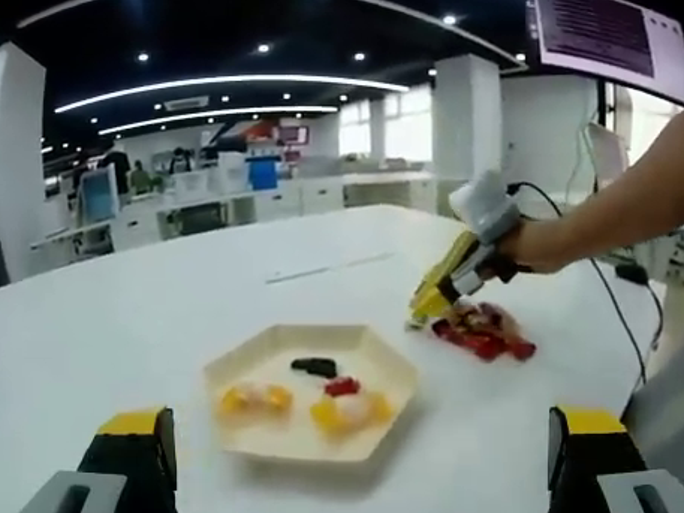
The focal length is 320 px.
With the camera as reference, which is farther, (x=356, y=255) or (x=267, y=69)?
(x=267, y=69)

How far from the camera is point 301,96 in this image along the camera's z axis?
6.33 m

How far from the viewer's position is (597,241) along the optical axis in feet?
0.86

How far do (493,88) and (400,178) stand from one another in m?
2.62

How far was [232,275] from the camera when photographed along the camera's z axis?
65.3 centimetres

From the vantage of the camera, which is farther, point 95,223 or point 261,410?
point 95,223

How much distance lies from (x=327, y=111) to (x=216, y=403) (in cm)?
716.6

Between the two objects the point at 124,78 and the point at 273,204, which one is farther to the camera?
the point at 124,78

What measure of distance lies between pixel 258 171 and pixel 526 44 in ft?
14.08

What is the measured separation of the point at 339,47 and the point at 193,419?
5.33 meters

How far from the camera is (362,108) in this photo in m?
6.31

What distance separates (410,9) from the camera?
9.736ft

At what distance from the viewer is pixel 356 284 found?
58.0 cm

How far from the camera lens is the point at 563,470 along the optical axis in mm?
64

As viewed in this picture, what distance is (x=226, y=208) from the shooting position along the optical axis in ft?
11.27

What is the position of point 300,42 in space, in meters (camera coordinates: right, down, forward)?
(-0.662, -3.260, 3.997)

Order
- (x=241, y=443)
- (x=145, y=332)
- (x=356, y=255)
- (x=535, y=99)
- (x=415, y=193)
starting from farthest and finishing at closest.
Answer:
(x=535, y=99)
(x=415, y=193)
(x=356, y=255)
(x=145, y=332)
(x=241, y=443)

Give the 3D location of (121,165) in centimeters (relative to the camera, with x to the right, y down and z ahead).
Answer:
(-290.8, -125.8, 333.6)

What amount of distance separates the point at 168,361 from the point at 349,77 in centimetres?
632.5

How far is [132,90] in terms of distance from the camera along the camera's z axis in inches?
156.25

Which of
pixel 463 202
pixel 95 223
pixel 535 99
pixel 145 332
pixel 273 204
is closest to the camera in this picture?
pixel 463 202

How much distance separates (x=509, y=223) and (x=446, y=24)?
4.34 meters

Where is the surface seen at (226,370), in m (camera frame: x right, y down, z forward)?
(-0.127, 0.122, 0.315)
